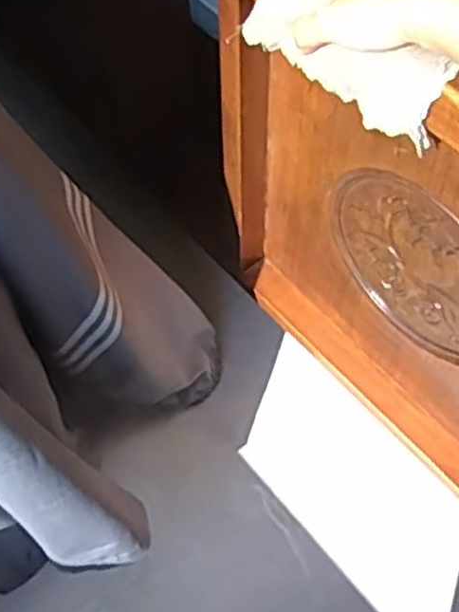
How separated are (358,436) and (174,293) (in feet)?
0.909

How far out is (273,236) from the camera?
813 millimetres

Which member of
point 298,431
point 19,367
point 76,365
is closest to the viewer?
point 19,367

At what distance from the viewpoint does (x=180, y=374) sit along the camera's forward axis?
33.02 inches

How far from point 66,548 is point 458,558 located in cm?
42.2

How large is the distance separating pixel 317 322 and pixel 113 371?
9.22 inches

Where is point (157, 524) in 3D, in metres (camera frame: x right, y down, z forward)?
(-0.079, 0.241, 0.863)

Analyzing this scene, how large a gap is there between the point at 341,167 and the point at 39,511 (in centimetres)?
35.9

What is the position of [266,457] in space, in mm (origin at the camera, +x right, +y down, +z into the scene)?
(43, 176, 899)

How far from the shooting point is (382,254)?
66.3 centimetres

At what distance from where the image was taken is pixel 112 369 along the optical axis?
73.5cm

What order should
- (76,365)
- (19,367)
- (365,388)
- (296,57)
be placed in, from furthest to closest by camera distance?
1. (365,388)
2. (76,365)
3. (19,367)
4. (296,57)

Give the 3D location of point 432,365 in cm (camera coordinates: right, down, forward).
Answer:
(19.4, 5.6, 71.8)

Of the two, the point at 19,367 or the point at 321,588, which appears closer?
the point at 19,367

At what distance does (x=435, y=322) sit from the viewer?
2.184 feet

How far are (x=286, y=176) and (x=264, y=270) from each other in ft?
0.599

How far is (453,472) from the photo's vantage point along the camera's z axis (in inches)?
30.11

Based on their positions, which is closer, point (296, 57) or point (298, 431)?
point (296, 57)

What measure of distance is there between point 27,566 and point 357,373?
1.233ft

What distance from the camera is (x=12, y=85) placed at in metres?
1.114

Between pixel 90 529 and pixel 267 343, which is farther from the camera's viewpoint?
pixel 267 343

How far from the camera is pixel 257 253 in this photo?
2.772ft

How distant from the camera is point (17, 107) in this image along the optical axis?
1139mm
